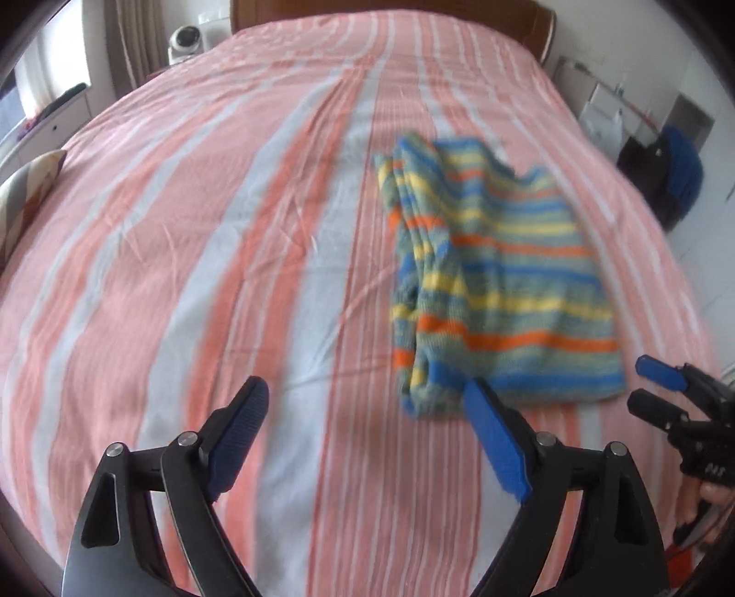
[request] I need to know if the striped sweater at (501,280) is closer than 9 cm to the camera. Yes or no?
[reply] No
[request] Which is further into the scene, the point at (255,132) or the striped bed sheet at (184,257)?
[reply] The point at (255,132)
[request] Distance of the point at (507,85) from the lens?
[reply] 66.5 cm
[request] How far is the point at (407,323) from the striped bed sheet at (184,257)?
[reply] 15.2 cm
